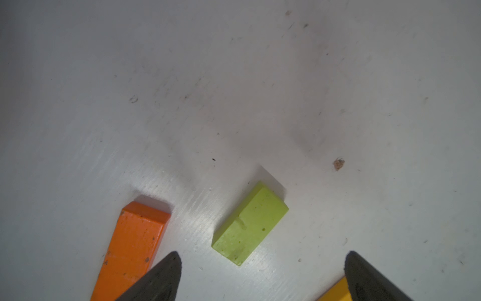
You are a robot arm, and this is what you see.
which way in the cam pic up or down so the jaws face the yellow block located at <338, 291>
Answer:
down
how far is the lime green block located at <261, 210> in front of gripper along the direction its pointing
Use inches.
Answer:
1.6
Need the left-right offset of the yellow block located at <338, 291> wrt the fingertips. Use inches. Positive means right.
Answer:
+3.3
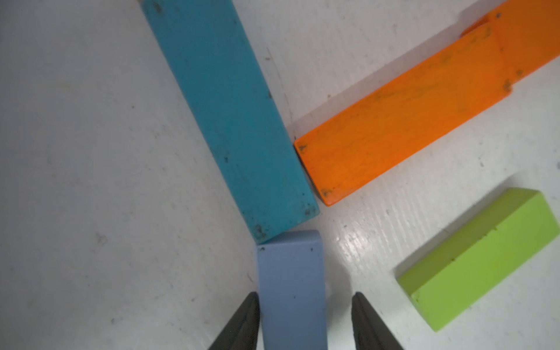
which way in the cam pic up or down so the jaws face the orange block located at <465, 78>
Answer:
up
how far is the orange block located at <465, 78> in front of gripper along the direction its pointing
Use inches.
Answer:
1.0
Need the left-right offset of the lime green block located at <514, 227> wrt the fingertips. Use inches. Use signs: + is right.
Answer:
+3.9
